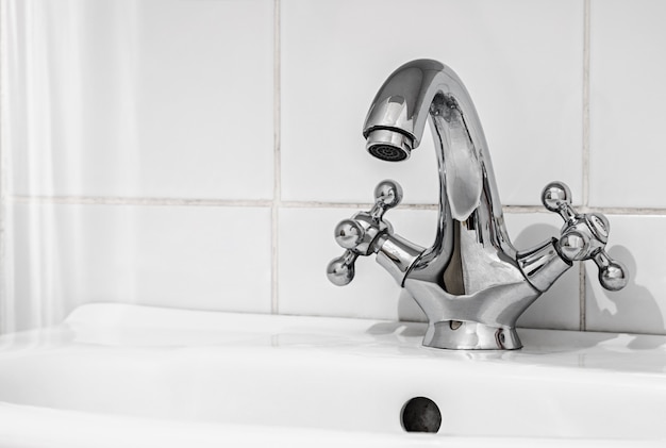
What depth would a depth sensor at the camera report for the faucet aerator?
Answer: About 647 mm
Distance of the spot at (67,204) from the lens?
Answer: About 868 mm
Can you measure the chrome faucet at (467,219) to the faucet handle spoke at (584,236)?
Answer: About 67 mm
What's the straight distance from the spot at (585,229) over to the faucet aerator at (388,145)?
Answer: About 125 mm
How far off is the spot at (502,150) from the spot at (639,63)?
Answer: About 94 mm
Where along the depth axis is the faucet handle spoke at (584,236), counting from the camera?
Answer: About 694 mm
